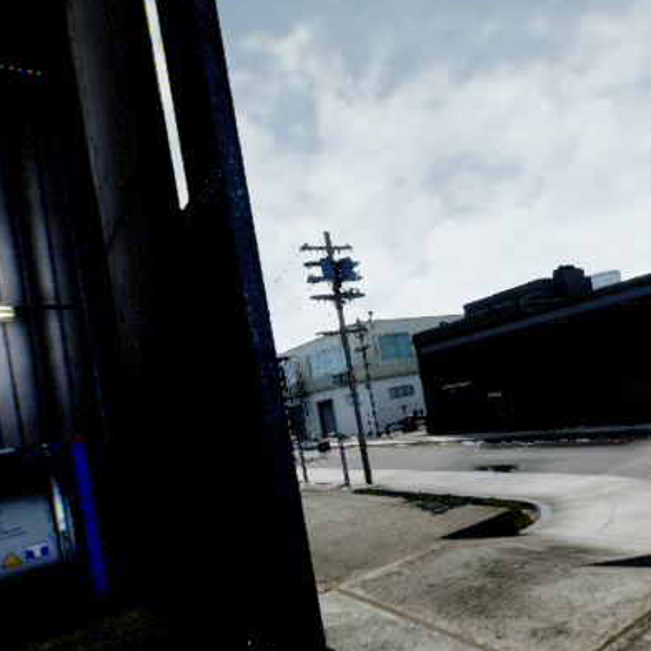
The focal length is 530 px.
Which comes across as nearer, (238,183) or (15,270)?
(238,183)

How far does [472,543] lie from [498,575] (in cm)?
197

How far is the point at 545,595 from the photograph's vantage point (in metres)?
5.89

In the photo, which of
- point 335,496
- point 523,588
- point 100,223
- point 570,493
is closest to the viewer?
point 523,588

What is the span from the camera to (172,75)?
6424mm

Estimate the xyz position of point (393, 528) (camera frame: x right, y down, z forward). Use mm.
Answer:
(1466, 4274, 10599)

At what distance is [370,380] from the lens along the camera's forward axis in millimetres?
46000

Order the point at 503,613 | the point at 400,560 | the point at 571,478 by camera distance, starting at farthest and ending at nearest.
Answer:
1. the point at 571,478
2. the point at 400,560
3. the point at 503,613

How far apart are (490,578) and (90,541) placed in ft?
23.4

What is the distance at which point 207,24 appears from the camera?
17.8ft

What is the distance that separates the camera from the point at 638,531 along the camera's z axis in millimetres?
8698

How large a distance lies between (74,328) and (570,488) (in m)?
12.9

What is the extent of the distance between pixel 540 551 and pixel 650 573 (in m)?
1.73

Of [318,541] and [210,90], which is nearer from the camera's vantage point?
[210,90]

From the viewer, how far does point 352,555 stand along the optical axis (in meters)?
9.30

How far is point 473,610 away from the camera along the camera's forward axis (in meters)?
5.92

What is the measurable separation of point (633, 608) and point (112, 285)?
9327 mm

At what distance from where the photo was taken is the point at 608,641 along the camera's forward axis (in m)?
4.56

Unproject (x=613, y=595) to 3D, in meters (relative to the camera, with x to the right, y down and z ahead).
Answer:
(3.37, 3.15, 5.49)

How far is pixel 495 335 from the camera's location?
3012 centimetres

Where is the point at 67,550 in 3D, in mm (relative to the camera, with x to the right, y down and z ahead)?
(-4479, 4037, 9682)

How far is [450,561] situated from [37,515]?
7.11m

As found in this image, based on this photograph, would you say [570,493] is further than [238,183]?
Yes
